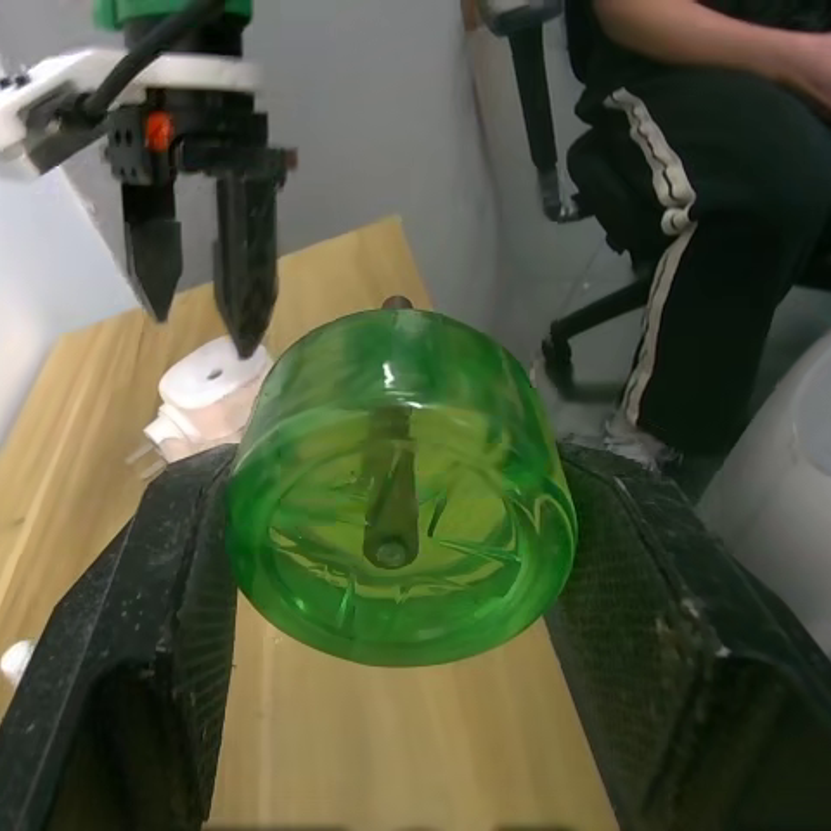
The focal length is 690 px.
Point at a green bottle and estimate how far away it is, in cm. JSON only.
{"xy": [402, 527], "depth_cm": 7.9}
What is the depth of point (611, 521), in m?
0.07
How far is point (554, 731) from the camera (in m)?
0.19
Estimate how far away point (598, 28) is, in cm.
84.6
